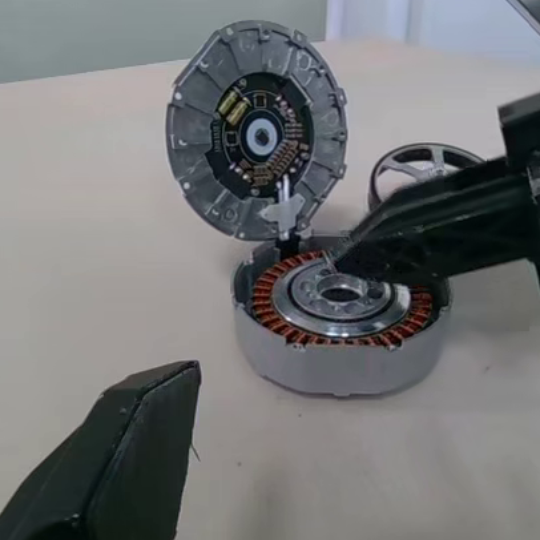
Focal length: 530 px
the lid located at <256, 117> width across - 3 inches
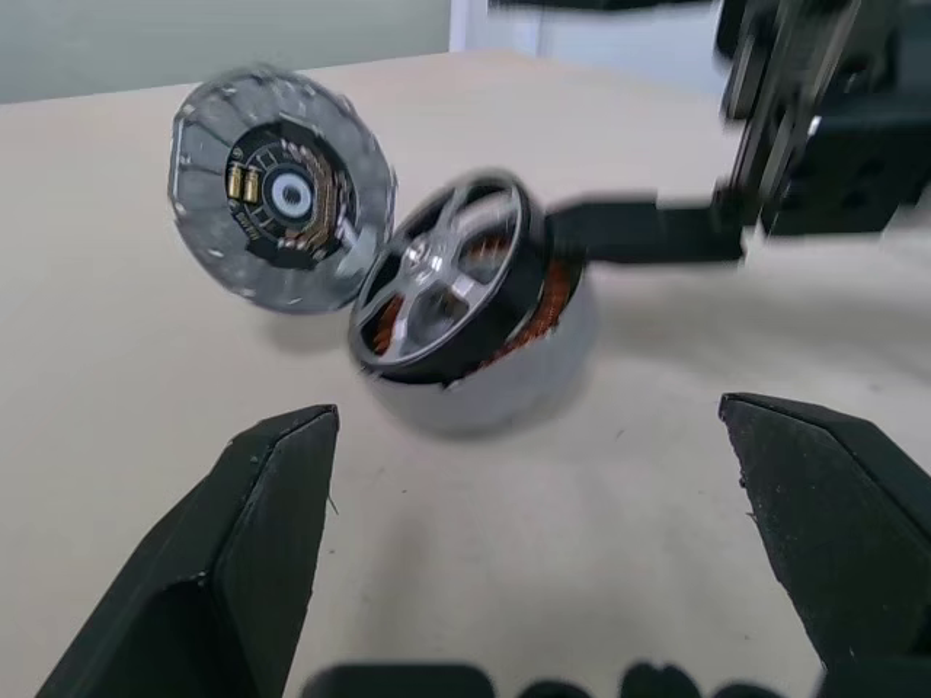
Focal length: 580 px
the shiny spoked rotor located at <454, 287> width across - 3 inches
